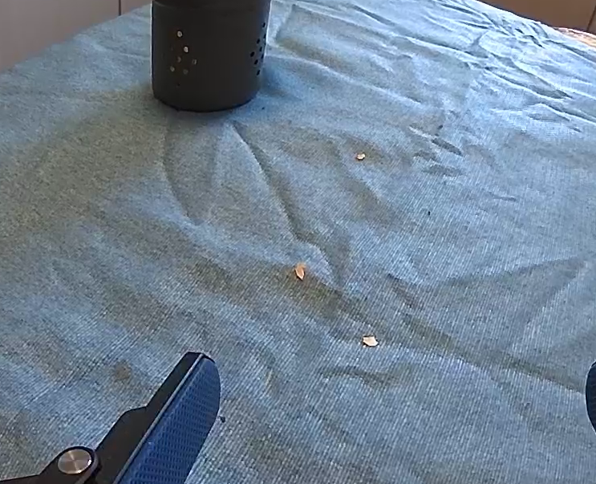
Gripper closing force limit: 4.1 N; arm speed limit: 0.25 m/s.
depth of point x=210, y=101 relative to point x=427, y=411, how much more
Answer in inches. -> 4.7 inches
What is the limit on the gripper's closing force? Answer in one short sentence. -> The gripper's closing force is limited to 4.1 N.
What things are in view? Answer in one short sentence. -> There is a dark container with holes, three small pale bits, a wrinkled blue cloth and parts of the gripper.
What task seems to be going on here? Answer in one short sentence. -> The gripper may be about to pick up or clear the small pale bits from the cloth, though the photo doesn't make the task certain.
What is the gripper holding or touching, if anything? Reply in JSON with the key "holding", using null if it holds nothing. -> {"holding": null}
How far is point x=152, y=302 from where the picture was taken? Answer in inches. -> 7.8 inches
